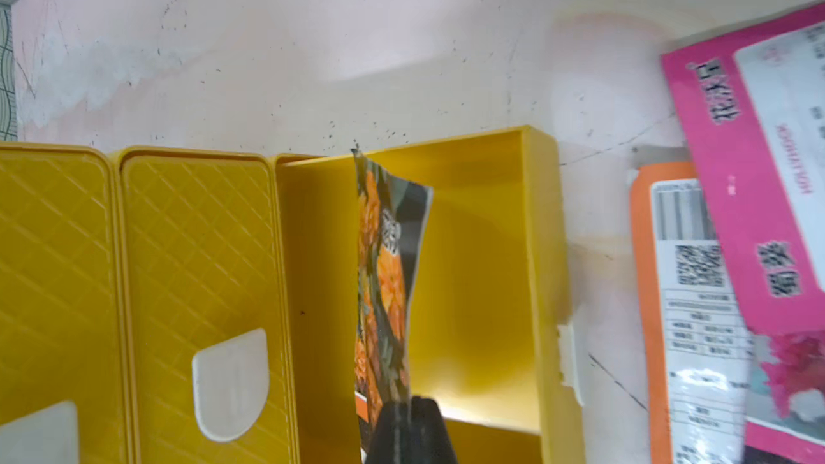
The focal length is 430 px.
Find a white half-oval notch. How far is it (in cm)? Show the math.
Pixel: (233, 364)
Edges: (193, 389), (268, 383)
Size in the image = √((268 - 193)² + (389 - 383)²) = 75 px
Actual size ≈ 3.2 cm
Depth = focal length · actual size / size in the image = 430 · 3.2 / 75 = 18.3 cm
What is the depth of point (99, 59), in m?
0.469
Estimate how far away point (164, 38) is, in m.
0.406
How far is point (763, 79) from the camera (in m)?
0.170
